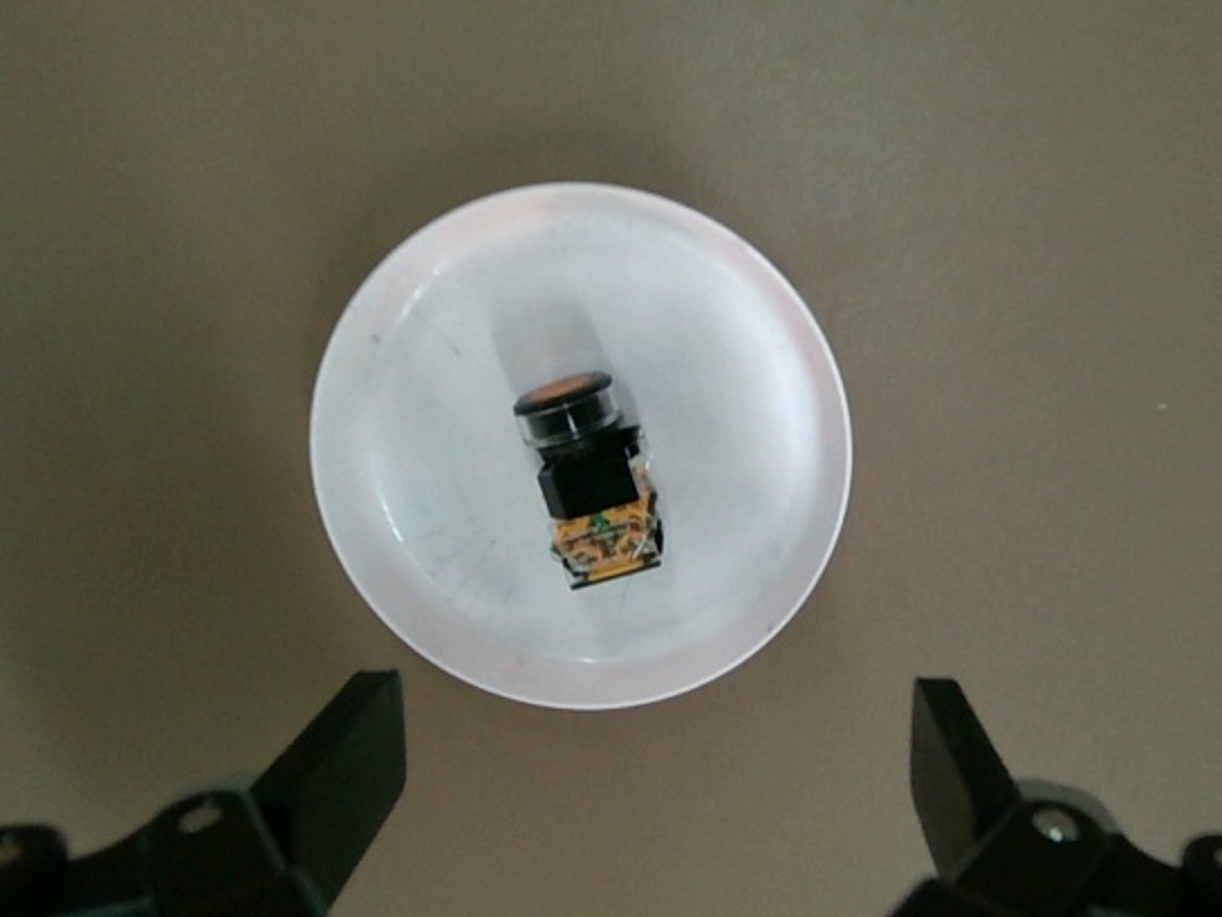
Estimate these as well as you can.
How wide does the plate measure? Answer in centimetres. A rough figure will do. Tell me briefly.
Answer:
Measured across, the plate comes to 19 centimeters.
How much distance separates the camera from the plate? Answer in centimetres. A rough figure will do. Tell me briefly.
Answer:
The camera sees the plate at a depth of 30 centimeters.
